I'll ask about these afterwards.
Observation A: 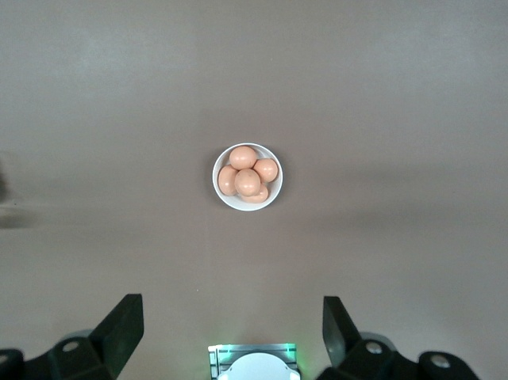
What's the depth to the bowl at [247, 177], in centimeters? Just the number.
51.0

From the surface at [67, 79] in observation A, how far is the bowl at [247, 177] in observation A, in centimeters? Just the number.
35.5

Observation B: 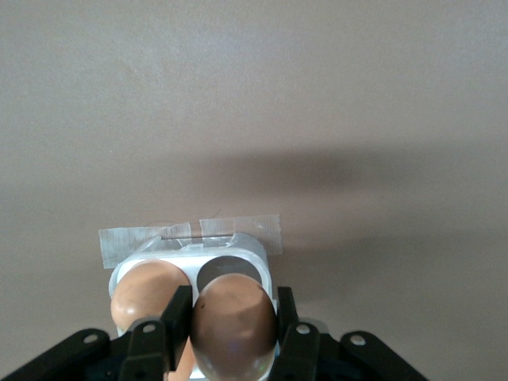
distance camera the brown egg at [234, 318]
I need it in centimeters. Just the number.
13.7

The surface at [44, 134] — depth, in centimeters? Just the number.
21.1

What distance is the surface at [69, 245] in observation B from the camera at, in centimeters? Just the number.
22.9

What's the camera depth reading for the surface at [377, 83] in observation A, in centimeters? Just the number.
52.6

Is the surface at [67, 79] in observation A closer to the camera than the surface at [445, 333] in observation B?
no

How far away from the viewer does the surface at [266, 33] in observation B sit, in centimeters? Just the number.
19.4

